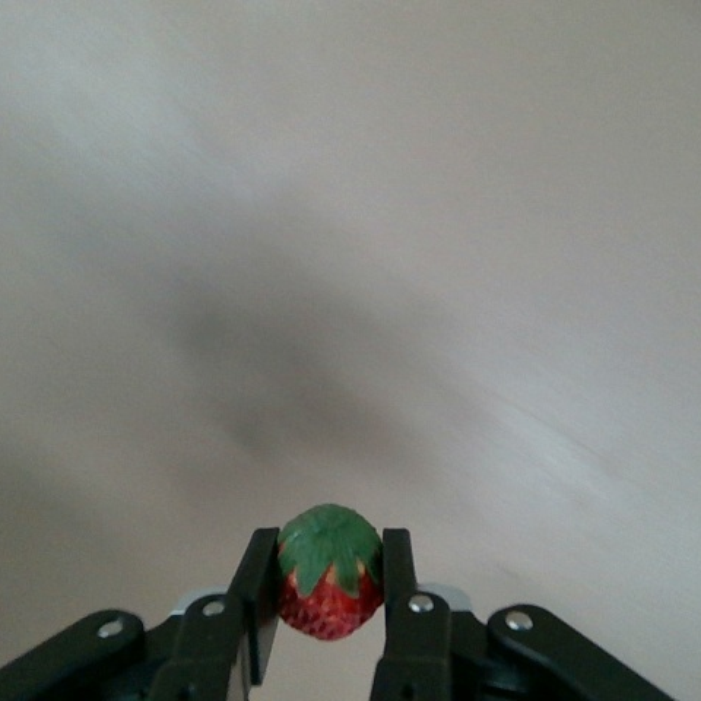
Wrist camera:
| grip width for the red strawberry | 25mm |
